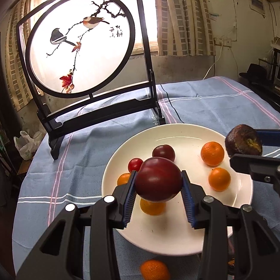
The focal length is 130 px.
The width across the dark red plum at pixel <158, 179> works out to 3.6 cm.
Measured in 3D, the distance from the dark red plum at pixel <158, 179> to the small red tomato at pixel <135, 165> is 14.0 cm.
